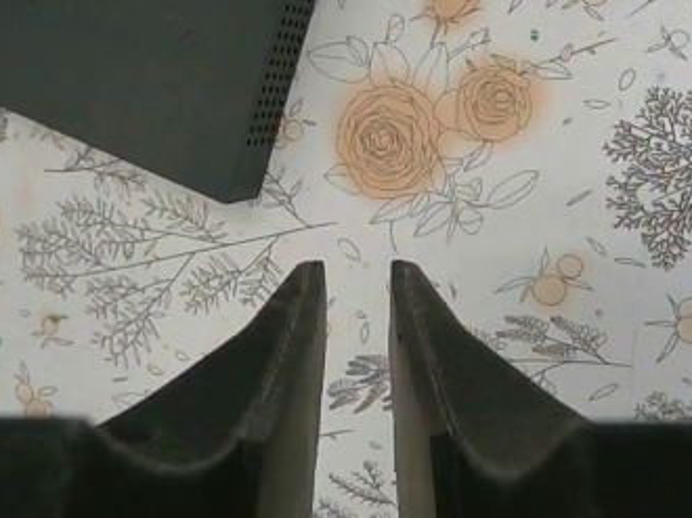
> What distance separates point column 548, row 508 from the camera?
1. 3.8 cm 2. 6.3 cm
1.
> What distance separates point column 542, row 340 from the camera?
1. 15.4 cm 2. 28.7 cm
2.
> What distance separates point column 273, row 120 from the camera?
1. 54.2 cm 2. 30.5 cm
2.
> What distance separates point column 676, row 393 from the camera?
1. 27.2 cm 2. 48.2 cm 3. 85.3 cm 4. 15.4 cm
1.
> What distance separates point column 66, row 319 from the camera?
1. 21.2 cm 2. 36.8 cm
2.
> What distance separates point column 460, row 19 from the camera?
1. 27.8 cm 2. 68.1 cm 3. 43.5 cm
1.
